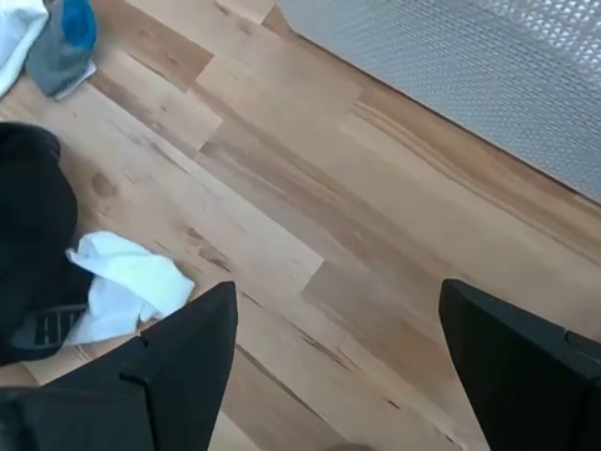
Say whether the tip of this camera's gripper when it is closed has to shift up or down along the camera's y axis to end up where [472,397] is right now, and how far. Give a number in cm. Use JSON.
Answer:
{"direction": "down", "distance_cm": 1.9}

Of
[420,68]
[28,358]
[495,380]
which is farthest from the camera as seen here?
[28,358]

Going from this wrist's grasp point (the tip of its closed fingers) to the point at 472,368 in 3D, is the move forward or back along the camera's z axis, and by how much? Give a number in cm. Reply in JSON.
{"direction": "back", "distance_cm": 2.1}

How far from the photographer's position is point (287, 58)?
0.349m

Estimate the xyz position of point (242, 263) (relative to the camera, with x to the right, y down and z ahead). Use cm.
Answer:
(-4.5, 3.0, 31.6)

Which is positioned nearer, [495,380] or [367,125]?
[495,380]

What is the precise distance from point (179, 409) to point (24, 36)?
47.2 cm

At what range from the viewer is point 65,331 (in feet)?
1.048

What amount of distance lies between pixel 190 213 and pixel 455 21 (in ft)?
0.772

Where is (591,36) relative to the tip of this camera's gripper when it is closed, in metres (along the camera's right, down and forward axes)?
(0.099, -0.091, 0.042)

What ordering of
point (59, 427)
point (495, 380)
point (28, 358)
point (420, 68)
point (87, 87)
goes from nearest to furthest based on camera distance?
point (59, 427) → point (495, 380) → point (420, 68) → point (28, 358) → point (87, 87)

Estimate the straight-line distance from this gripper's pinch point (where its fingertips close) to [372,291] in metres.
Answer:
0.186

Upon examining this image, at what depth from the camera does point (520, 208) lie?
0.277 metres

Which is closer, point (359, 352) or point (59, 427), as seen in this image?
point (59, 427)

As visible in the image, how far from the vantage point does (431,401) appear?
0.864 ft

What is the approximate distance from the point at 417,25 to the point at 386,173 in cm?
11.1

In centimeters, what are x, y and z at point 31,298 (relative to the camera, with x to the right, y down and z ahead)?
(-19.9, 5.4, 30.1)

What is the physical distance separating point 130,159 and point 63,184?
0.059 m

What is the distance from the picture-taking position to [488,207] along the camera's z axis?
28.3 centimetres

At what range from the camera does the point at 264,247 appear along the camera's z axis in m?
0.315

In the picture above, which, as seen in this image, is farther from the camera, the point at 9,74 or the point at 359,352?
the point at 9,74

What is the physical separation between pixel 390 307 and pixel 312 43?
0.751 ft

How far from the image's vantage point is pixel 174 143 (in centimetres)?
35.7

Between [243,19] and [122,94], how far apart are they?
134 mm

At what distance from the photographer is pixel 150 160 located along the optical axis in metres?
0.358

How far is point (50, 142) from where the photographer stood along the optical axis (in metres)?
0.373

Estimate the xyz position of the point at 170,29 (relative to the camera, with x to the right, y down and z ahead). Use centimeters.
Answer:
(-12.4, -18.7, 38.8)
